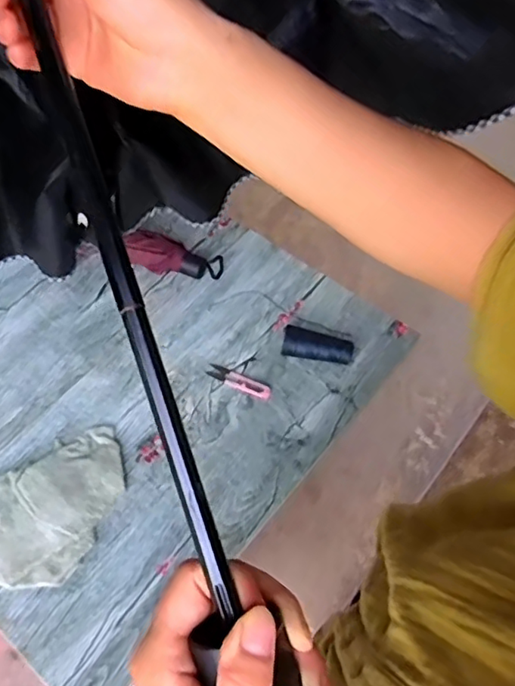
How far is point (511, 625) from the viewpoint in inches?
10.06

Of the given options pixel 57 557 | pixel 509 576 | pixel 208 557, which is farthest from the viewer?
pixel 57 557

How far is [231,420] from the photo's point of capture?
2.691ft

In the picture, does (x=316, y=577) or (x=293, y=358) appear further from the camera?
(x=316, y=577)

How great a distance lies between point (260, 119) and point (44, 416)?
24.85 inches

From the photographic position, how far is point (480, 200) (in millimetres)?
356

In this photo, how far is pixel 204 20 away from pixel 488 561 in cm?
30.0

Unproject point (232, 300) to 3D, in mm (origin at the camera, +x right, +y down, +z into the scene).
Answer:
(-43, -68, 937)

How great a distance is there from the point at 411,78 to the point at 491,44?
0.248 ft

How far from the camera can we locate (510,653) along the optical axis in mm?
246

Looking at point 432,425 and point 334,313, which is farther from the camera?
point 432,425

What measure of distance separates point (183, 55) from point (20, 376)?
0.671 metres

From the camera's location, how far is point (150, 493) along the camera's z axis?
0.767 m

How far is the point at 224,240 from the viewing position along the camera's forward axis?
997 millimetres

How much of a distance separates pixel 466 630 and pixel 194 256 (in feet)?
2.487

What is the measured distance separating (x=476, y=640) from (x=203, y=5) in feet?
1.050

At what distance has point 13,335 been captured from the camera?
2.876 ft

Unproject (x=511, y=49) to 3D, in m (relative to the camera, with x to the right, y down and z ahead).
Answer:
(0.215, -0.250, 0.516)

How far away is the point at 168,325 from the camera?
896 mm

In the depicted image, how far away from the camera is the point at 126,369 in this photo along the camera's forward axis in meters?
0.860

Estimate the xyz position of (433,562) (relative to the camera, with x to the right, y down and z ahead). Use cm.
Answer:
(9.6, 12.1, 32.0)

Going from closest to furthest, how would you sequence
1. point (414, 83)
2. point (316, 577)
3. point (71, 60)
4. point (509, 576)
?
point (509, 576)
point (71, 60)
point (414, 83)
point (316, 577)

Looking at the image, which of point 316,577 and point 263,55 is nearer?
point 263,55
